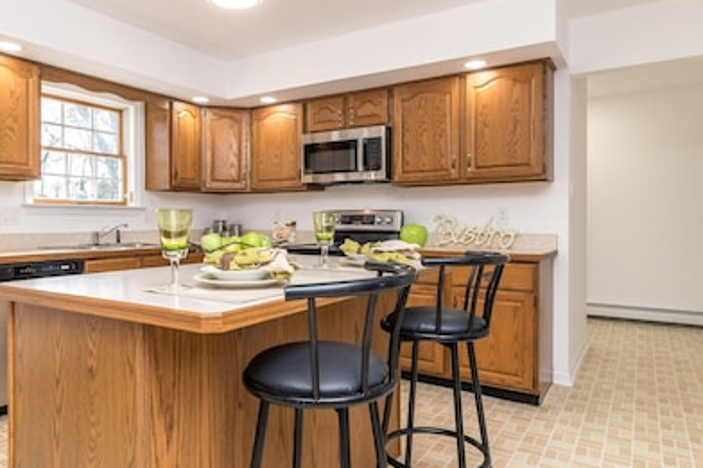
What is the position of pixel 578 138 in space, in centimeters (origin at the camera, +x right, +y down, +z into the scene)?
(166, -71, 394)

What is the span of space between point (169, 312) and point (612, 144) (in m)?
5.88

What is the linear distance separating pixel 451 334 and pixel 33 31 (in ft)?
9.32

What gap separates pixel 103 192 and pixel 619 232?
17.2 feet

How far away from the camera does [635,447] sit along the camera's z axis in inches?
104

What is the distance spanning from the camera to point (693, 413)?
3132mm

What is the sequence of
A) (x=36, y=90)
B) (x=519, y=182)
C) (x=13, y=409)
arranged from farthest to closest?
1. (x=519, y=182)
2. (x=36, y=90)
3. (x=13, y=409)

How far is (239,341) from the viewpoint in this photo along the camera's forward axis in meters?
1.46

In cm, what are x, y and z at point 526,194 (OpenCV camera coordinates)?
(124, -29, 380)

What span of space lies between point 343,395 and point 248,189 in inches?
141

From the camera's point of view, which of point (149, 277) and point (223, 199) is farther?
point (223, 199)

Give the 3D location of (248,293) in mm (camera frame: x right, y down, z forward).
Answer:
(-261, 146, 1266)

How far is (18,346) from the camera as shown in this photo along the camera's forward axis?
1.44m

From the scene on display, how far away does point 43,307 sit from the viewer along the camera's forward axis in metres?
1.37

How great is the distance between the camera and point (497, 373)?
3.33m

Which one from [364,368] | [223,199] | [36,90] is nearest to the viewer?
[364,368]

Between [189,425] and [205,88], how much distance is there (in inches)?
131

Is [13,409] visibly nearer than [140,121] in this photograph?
Yes

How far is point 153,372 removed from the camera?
1190 millimetres

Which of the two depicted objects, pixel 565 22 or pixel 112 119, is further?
pixel 112 119

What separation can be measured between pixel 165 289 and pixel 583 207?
3.82m

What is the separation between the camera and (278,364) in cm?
129

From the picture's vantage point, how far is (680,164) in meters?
5.49
